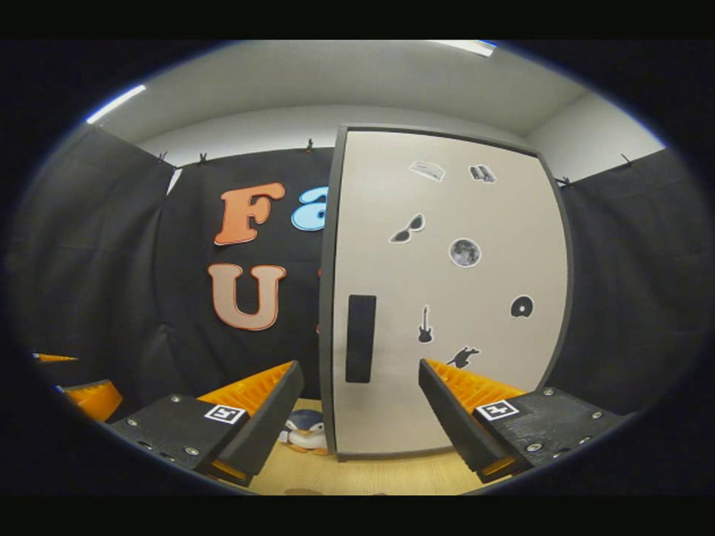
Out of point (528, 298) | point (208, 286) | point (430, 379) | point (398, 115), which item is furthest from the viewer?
point (398, 115)

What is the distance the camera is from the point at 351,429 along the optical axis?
31.2 centimetres

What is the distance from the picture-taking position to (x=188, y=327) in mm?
753

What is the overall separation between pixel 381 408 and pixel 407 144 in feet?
1.558

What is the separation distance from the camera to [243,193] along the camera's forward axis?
914mm

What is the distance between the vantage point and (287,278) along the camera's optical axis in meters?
0.880

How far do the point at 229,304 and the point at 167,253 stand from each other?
369mm

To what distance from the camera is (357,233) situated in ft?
1.027

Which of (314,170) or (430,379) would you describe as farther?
(314,170)

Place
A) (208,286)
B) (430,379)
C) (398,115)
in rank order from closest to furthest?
(430,379)
(208,286)
(398,115)

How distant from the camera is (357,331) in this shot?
0.985 feet

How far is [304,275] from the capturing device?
2.887ft

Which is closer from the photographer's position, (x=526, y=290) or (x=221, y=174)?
(x=526, y=290)

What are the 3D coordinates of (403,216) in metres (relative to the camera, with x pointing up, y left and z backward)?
(0.080, -0.062, -0.312)

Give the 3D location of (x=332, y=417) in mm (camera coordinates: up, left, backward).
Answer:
(-280, 41, -318)

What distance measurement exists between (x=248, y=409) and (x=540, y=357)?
42.5 cm

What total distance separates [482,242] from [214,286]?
0.930 m

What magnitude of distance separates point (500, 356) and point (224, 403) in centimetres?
35.7

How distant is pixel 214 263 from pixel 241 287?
0.175 meters

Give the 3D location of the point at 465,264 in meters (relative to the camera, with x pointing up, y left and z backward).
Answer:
(0.006, -0.147, -0.299)

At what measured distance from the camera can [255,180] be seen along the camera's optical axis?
3.071 feet

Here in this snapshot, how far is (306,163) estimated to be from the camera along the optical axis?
980 millimetres

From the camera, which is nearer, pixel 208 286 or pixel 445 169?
pixel 445 169
